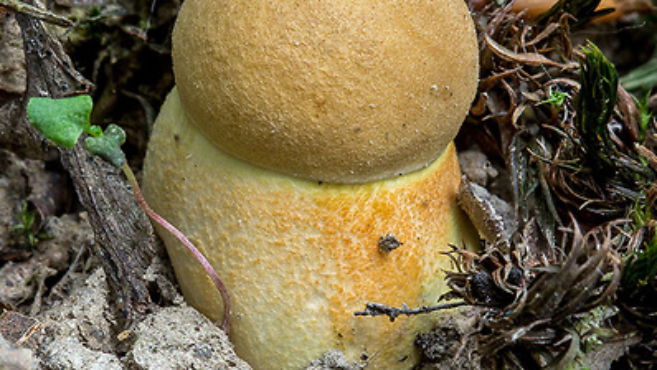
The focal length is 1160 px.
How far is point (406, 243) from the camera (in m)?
0.120
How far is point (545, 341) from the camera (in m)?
0.108
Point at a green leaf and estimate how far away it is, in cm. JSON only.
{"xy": [61, 118], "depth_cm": 11.2}
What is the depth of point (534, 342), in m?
0.109
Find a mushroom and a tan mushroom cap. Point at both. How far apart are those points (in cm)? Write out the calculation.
Mushroom: pixel (317, 149), depth ~ 11.3 cm
Tan mushroom cap: pixel (326, 50), depth ~ 11.0 cm
Difference in the image plane ~ 0.9 cm
Depth difference = 11.3 - 11.0 = 0.3 cm
Straight-line distance = sqrt(difference in the image plane**2 + depth difference**2) = sqrt(0.9**2 + 0.3**2) = 0.9 cm
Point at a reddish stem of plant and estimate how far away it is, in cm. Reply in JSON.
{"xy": [187, 245], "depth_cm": 12.0}
